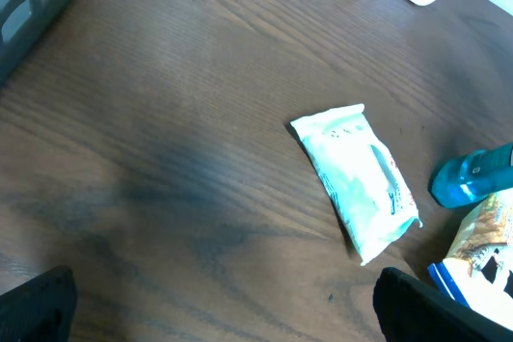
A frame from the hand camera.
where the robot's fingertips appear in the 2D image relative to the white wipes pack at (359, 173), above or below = below
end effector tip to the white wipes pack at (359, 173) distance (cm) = 18
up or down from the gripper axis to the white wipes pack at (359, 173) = down
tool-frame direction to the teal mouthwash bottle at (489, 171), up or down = down
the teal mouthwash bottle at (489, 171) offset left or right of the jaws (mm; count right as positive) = +236
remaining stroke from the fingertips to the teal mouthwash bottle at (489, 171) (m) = 0.18
